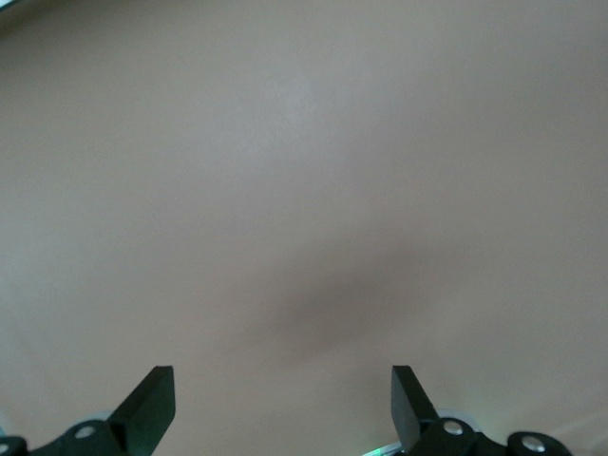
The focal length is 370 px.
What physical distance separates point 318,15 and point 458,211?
337mm

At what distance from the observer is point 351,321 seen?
0.577 m

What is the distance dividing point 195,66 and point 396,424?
51.3 cm

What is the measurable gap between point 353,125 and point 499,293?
1.111 feet

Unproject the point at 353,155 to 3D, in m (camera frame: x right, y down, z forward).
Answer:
(0.067, -0.110, 0.526)

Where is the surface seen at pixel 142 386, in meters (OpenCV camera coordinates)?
(-0.060, 0.056, 0.132)

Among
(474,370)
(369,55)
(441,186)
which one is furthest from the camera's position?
(474,370)

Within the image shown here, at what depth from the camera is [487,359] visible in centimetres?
58.5

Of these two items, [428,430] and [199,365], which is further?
[199,365]

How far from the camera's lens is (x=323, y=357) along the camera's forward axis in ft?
1.925

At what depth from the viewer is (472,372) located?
0.588m

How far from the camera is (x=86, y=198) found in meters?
0.545

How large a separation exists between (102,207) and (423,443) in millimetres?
570

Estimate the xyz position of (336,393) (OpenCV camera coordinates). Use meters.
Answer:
(0.048, 0.261, 0.593)

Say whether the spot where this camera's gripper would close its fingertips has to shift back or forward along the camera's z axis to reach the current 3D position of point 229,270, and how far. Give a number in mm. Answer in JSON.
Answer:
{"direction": "forward", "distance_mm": 399}

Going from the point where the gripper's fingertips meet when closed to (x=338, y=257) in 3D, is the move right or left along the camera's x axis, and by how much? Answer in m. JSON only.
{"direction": "right", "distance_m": 0.058}

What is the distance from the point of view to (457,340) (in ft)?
1.899

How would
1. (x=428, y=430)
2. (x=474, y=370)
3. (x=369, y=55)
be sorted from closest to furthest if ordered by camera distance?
1. (x=428, y=430)
2. (x=369, y=55)
3. (x=474, y=370)

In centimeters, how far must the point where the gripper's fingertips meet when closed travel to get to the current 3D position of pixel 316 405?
48.6

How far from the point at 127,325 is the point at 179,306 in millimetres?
89

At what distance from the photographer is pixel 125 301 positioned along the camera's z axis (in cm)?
57.1

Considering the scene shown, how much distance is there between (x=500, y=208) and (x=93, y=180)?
23.66 inches

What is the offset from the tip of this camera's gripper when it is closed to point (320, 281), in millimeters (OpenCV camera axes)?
(31, 14, 402)

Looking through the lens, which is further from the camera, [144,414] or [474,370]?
[474,370]

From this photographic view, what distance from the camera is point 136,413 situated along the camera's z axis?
0.117 metres

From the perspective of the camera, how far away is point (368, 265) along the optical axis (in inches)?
22.10

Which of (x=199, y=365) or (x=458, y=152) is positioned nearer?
(x=458, y=152)
